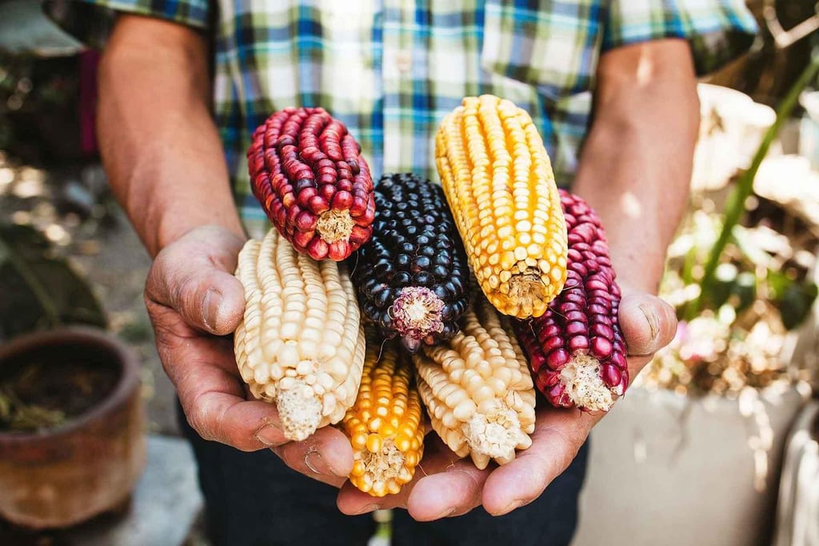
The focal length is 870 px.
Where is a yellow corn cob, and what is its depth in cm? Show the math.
Location: (504, 203)
Edges: (474, 97), (537, 315)
Span in the image = √((537 - 474)² + (315 - 97)²) = 227 px
Real span ≈ 11.0 cm
Depth = focal length · real span / span in the image = 870 · 11.0 / 227 = 42.2 cm
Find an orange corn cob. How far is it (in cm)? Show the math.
Location: (385, 420)
Edges: (382, 496), (387, 342)
Span in the image = √((387 - 382)² + (496 - 342)²) = 154 px
Real span ≈ 7.2 cm
Depth = focal length · real span / span in the image = 870 · 7.2 / 154 = 40.7 cm
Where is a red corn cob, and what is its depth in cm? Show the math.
Location: (581, 323)
Edges: (577, 407), (584, 202)
Span in the image = √((584 - 577)² + (407 - 202)²) = 205 px
Real span ≈ 9.7 cm
Depth = focal length · real span / span in the image = 870 · 9.7 / 205 = 41.2 cm
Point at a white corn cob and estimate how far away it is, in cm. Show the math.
Location: (298, 335)
Edges: (273, 230), (319, 427)
Span in the image = √((319 - 273)² + (427 - 230)²) = 202 px
Real span ≈ 9.2 cm
Depth = focal length · real span / span in the image = 870 · 9.2 / 202 = 39.6 cm
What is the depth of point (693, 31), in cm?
57.3
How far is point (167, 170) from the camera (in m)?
0.540
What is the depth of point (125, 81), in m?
0.570
